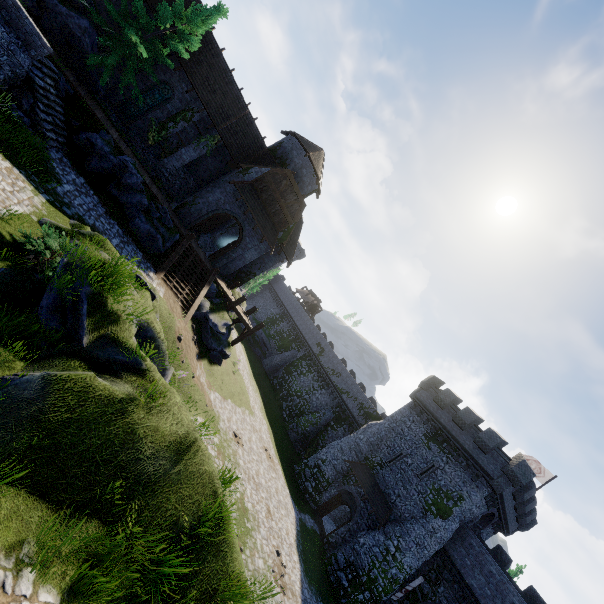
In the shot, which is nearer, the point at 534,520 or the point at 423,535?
the point at 423,535

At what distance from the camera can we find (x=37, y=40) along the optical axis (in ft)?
43.3

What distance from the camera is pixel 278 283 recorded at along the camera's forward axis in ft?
227

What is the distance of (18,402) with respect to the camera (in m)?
4.84

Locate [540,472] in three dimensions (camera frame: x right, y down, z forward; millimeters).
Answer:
(23330, 16690, 30775)

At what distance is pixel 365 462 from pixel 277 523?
1294 centimetres

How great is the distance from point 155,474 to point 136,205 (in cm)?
1642

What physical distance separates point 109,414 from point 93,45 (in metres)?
21.7

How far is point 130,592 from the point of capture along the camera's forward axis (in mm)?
4951

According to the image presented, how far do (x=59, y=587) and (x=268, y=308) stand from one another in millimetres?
60151

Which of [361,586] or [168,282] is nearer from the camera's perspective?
[168,282]

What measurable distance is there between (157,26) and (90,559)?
27180 millimetres

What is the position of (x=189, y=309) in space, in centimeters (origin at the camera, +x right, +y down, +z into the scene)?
(-700, 47, 2005)

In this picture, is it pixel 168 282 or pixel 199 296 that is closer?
pixel 168 282

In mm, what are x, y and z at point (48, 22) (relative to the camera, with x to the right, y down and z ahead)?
(-13057, -14393, 16825)

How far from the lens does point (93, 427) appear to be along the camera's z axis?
213 inches

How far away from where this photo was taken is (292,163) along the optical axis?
27.7 meters

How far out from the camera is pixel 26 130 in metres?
12.5

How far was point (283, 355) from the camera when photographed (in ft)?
163

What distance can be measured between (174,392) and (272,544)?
47.5 ft

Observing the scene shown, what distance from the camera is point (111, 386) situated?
6.10 meters

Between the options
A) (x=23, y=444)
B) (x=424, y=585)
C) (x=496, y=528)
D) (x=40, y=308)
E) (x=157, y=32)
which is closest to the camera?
(x=23, y=444)

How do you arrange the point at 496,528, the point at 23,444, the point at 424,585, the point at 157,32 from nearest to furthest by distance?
the point at 23,444 → the point at 157,32 → the point at 424,585 → the point at 496,528
